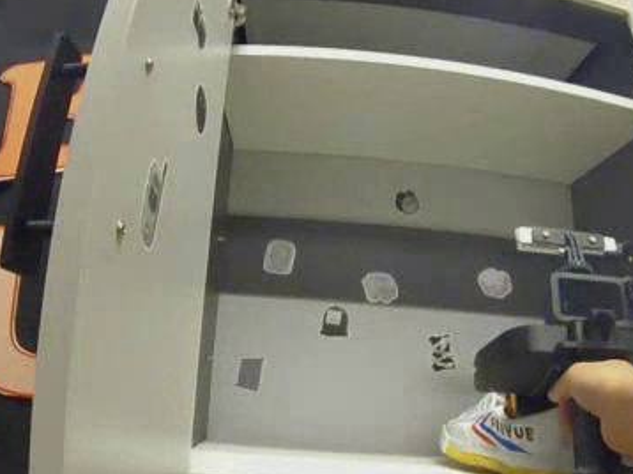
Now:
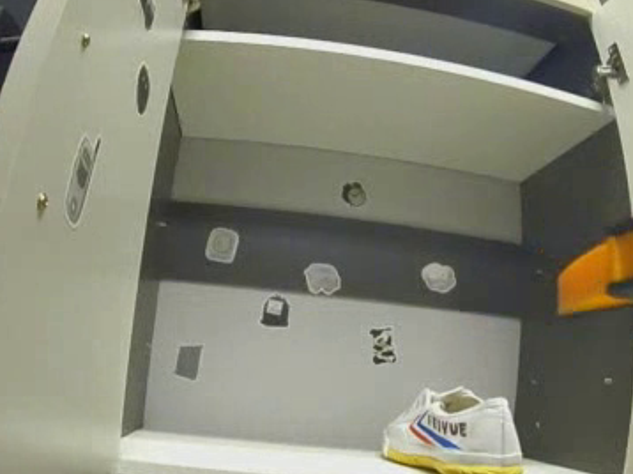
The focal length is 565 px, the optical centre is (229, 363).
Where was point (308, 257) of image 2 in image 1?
[364, 266]
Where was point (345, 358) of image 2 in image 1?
[404, 366]
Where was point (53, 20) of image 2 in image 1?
[119, 47]
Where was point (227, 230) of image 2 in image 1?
[283, 242]
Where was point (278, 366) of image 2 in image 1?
[339, 376]
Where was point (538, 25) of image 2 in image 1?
[577, 27]
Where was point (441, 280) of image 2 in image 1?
[496, 285]
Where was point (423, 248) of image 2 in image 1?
[477, 254]
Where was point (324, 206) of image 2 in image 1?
[378, 215]
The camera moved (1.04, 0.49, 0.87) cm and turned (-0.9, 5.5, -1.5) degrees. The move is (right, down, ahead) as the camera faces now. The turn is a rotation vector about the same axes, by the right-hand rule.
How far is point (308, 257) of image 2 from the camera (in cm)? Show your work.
Match in image 1: (364, 266)
Lens distortion: too large to triangulate
Depth by eye ≈ 70.0 cm
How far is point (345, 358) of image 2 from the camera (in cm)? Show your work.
Match in image 1: (404, 366)
Lens distortion: small
Without the rotation = (404, 366) rotated by (0.9, -5.5, 1.5) degrees = (346, 361)
Parallax in y = 361 - 358 = 3 px, too small to triangulate
Depth by eye ≈ 70.8 cm
